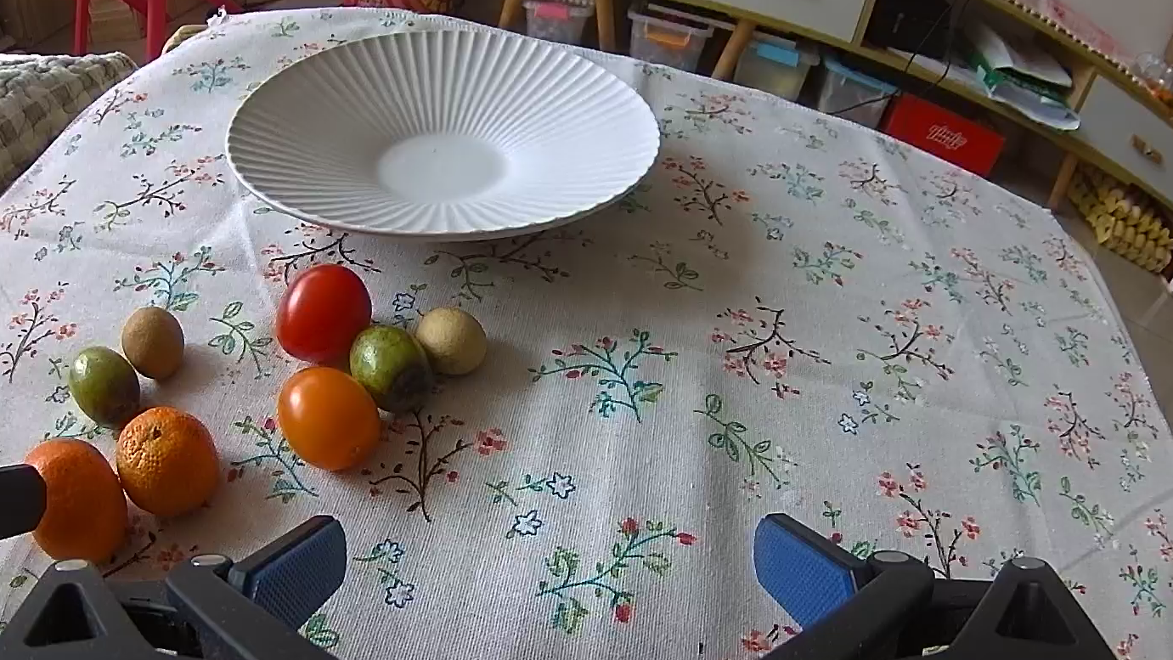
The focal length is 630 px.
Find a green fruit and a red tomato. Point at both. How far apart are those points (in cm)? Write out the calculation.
Green fruit: at (390, 367), depth: about 20.5 cm
Red tomato: at (324, 312), depth: about 21.3 cm
Gap across the image: about 3.3 cm
Depth gap = 21.3 - 20.5 = 0.8 cm
Total distance = sqrt(gap across the image^2 + depth gap^2) = sqrt(3.3^2 + 0.8^2) = 3.4 cm
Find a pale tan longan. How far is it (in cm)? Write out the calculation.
Position in the image: (451, 340)
Edge pixels: (435, 308), (472, 371)
Apparent size = sqrt((472 - 435)^2 + (371 - 308)^2) = 73 px
Physical size: about 2.6 cm
Distance from the camera = focal length * physical size / apparent size = 630 * 2.6 / 73 = 22.4 cm
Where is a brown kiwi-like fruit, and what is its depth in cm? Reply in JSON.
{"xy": [154, 341], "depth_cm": 20.4}
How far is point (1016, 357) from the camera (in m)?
0.29
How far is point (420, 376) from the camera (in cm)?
21.0
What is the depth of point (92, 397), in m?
0.18
